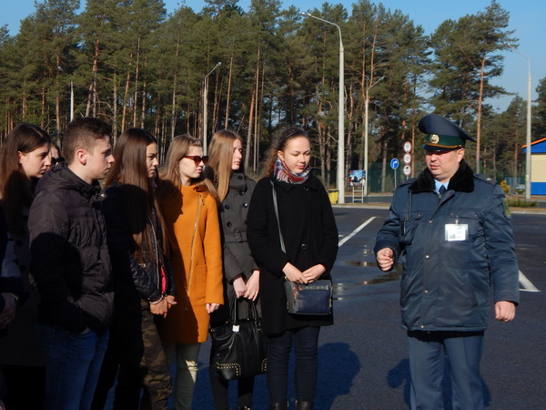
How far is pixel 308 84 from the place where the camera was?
244 ft

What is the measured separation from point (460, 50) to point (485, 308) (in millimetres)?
64508

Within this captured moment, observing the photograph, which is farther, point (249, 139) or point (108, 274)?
point (249, 139)

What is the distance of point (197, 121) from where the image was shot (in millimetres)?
79688

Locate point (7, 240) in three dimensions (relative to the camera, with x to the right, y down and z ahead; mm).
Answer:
(-1050, 139, 2674)

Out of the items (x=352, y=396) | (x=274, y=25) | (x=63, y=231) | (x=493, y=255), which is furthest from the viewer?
(x=274, y=25)

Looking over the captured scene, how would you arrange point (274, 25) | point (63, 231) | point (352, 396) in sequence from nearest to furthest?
point (63, 231), point (352, 396), point (274, 25)

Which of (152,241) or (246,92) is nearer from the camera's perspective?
(152,241)

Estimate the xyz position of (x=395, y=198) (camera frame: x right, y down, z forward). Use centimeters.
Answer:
(75, -4, 414)

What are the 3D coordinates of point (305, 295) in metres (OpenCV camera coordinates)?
(0.20, 0.57, 4.26)

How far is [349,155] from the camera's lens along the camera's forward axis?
71.1m

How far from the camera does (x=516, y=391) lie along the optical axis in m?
5.12

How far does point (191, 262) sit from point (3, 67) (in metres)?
79.1

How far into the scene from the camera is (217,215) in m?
4.55

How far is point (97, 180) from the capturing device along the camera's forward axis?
3646 millimetres

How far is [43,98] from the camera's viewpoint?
7569 centimetres

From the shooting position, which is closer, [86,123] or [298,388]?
[86,123]

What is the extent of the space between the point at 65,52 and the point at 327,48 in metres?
27.5

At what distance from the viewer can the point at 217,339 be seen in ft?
14.8

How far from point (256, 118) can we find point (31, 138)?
67346 mm

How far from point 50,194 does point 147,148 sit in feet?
2.95

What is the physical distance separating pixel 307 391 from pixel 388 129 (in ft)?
240

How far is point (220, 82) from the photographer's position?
231 feet
